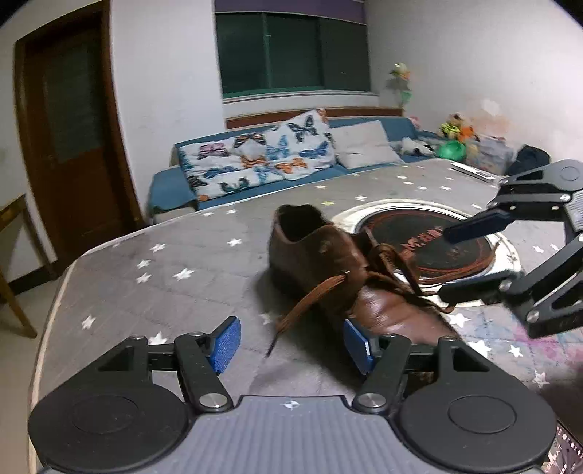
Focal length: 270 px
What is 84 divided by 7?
12
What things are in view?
A brown leather item, a black game controller, a round dark object, a table, a sofa, cushions, a door and a window.
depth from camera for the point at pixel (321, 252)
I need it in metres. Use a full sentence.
Looking through the camera, the point at pixel (321, 252) is about 0.22 metres away.
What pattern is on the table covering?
Small white stars on grey.
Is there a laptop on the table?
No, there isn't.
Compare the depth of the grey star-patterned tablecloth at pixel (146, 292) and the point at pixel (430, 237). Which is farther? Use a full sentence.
Measured from the camera, the farther of the grey star-patterned tablecloth at pixel (146, 292) and the point at pixel (430, 237) is the point at pixel (430, 237).
